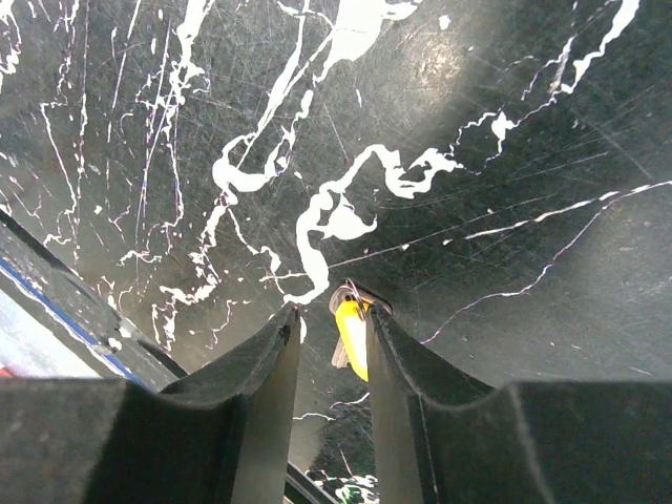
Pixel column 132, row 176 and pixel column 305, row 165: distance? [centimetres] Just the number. 9.8
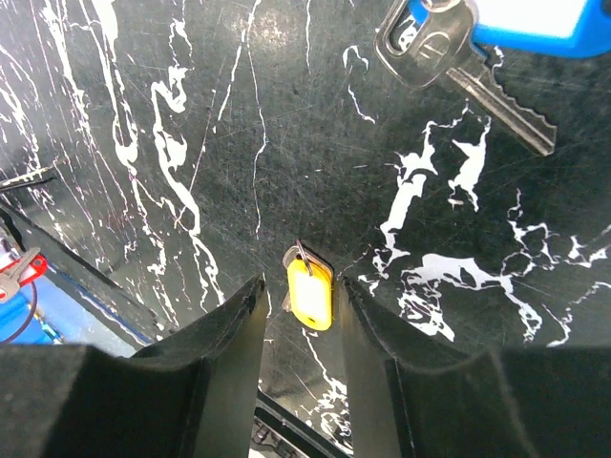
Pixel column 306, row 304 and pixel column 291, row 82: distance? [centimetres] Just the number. 10.5
